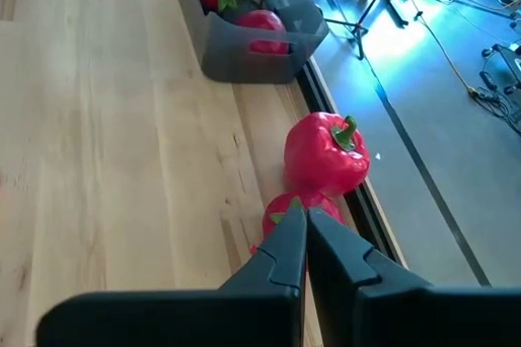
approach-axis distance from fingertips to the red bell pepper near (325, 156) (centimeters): 16.8
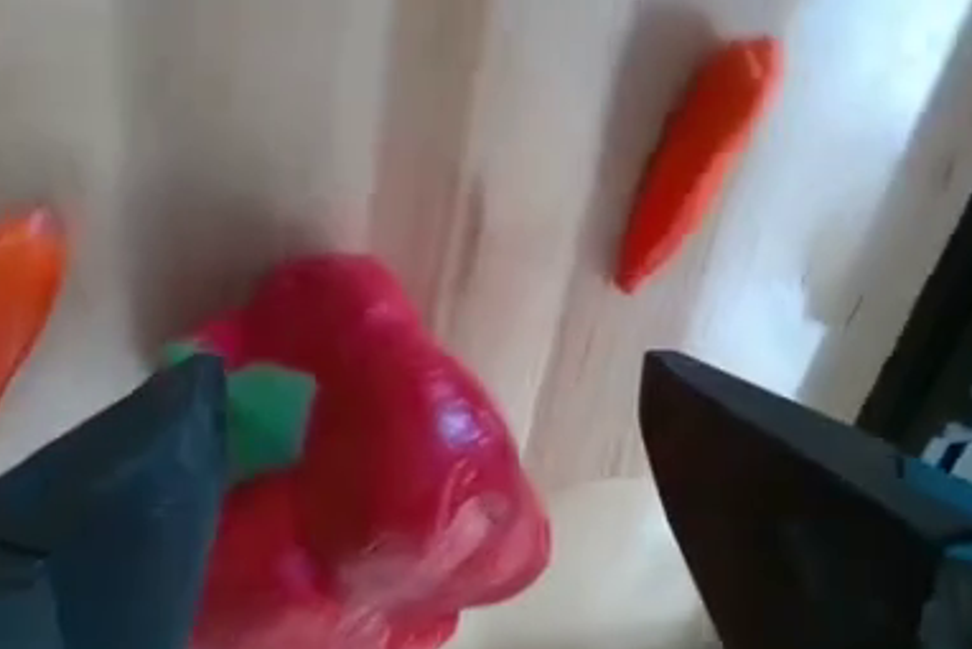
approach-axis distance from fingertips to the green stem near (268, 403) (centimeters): 1.2
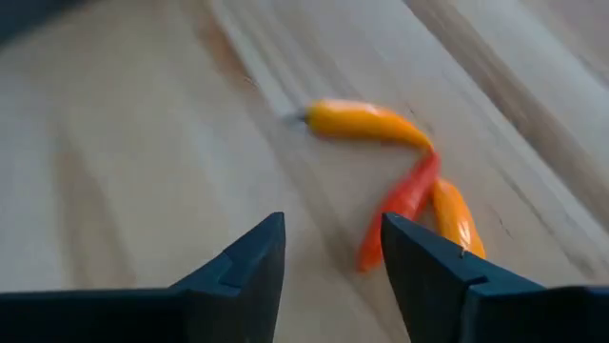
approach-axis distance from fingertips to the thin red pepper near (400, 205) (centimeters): 1.6
